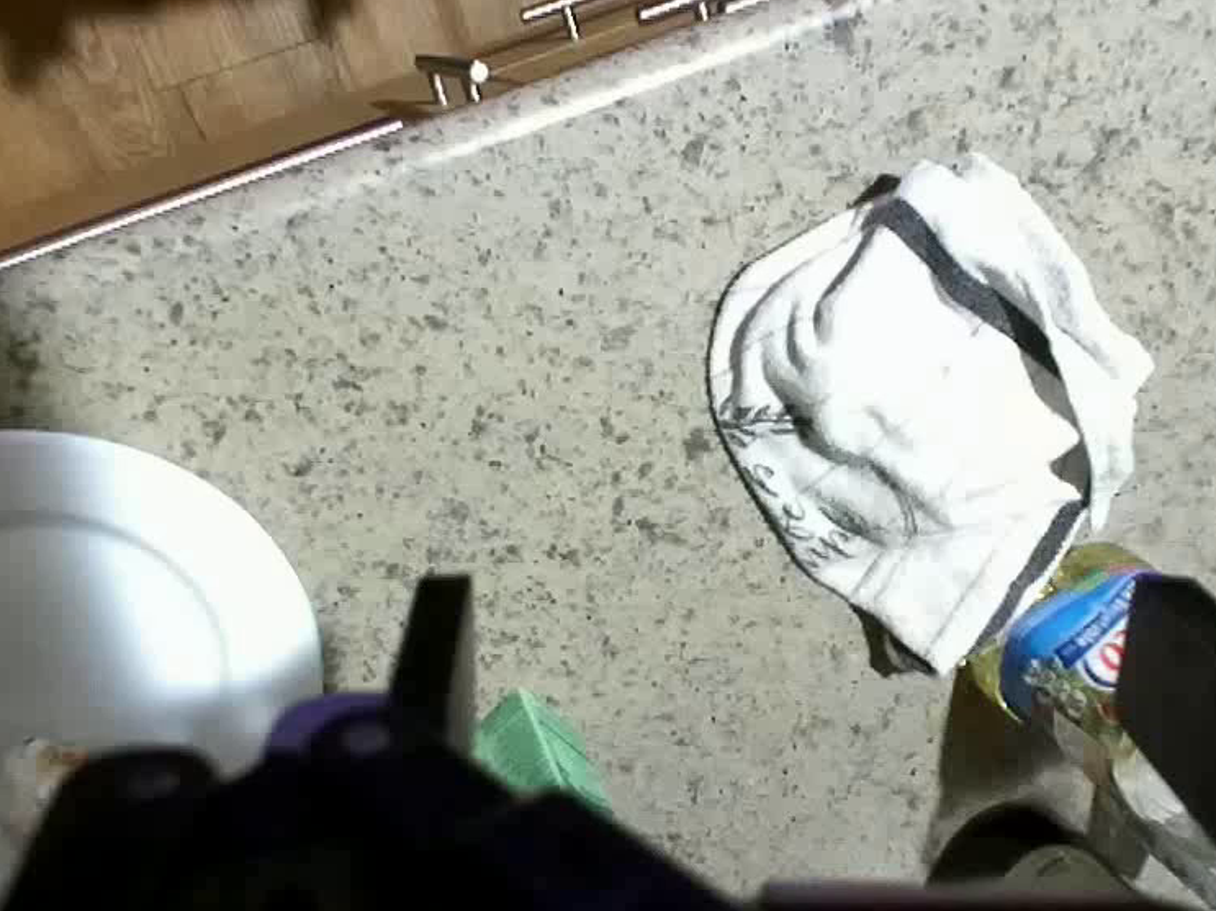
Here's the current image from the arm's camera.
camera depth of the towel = 20 in
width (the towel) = 7 in
